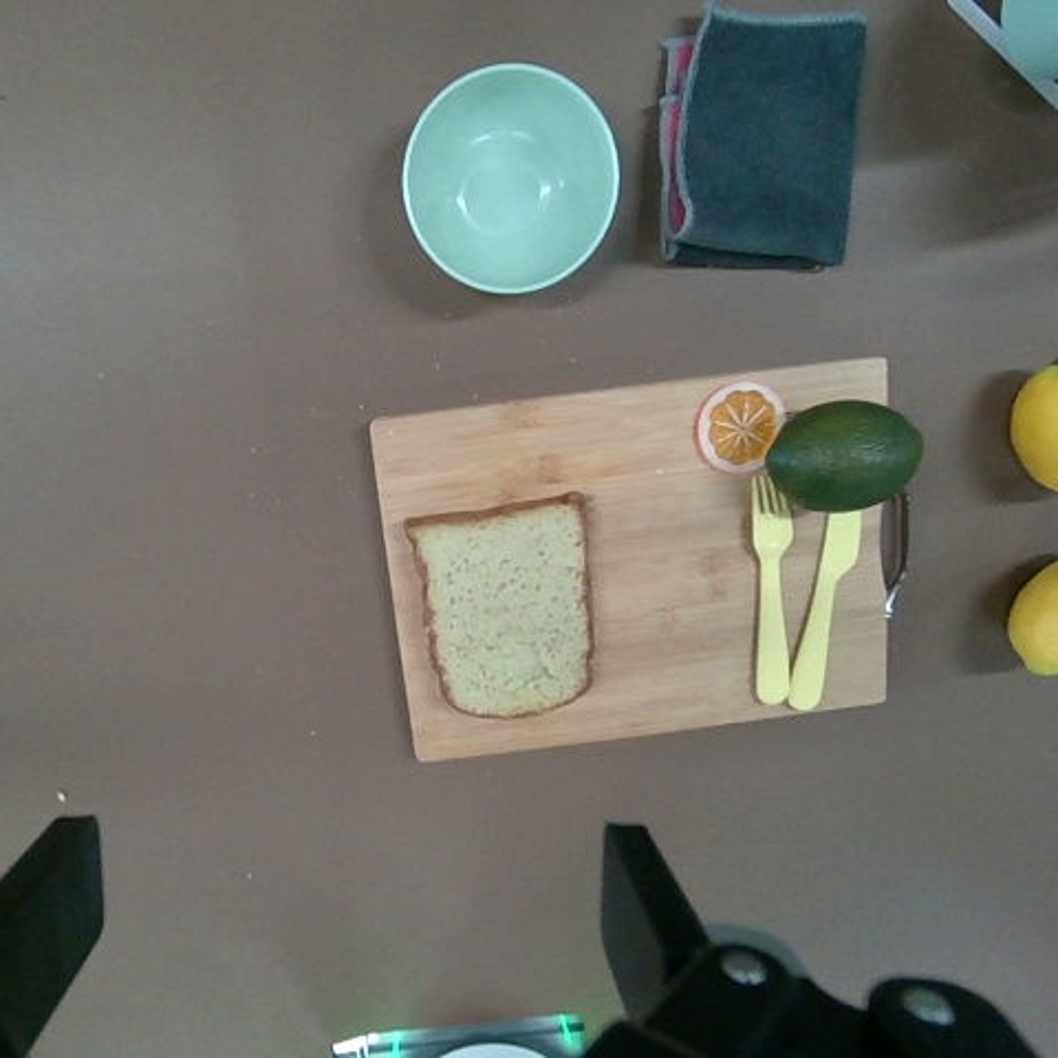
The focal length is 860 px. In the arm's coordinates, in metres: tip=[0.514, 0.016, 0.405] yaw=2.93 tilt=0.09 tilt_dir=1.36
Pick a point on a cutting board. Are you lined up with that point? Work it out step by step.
Cutting board: at (666, 519)
Where the gripper would land: (392, 502)
Offset right in the picture ≈ 0.179 m
Offset up in the picture ≈ -0.013 m
Picture right, in the arm's axes = (cos(yaw), sin(yaw)) = (cos(2.93), sin(2.93)) = (-0.978, 0.210)
Picture up, in the arm's axes = (-sin(yaw), cos(yaw)) = (-0.210, -0.978)
Move = offset right · picture right + offset up · picture up = 0.179 · (-0.978, 0.210) + (-0.013) · (-0.210, -0.978) = (-0.172, 0.050) m
Goal = tip + move = (0.514, 0.016) + (-0.172, 0.050) = (0.342, 0.066) m
Distance to move = √((-0.172)² + 0.050²) = 0.179 m
Lined up (within 0.02 m)? 0.179 ≥ 0.02, so no
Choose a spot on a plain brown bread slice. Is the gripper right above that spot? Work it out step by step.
Plain brown bread slice: at (505, 578)
Where the gripper would land: (392, 502)
Offset right in the picture ≈ 0.073 m
Offset up in the picture ≈ -0.048 m
Picture right, in the arm's axes = (cos(yaw), sin(yaw)) = (cos(2.93), sin(2.93)) = (-0.978, 0.210)
Picture up, in the arm's axes = (-sin(yaw), cos(yaw)) = (-0.210, -0.978)
Move = offset right · picture right + offset up · picture up = 0.073 · (-0.978, 0.210) + (-0.048) · (-0.210, -0.978) = (-0.061, 0.062) m
Goal = tip + move = (0.514, 0.016) + (-0.061, 0.062) = (0.453, 0.078) m
Distance to move = √((-0.061)² + 0.062²) = 0.087 m
Lined up (within 0.02 m)? 0.087 ≥ 0.02, so no
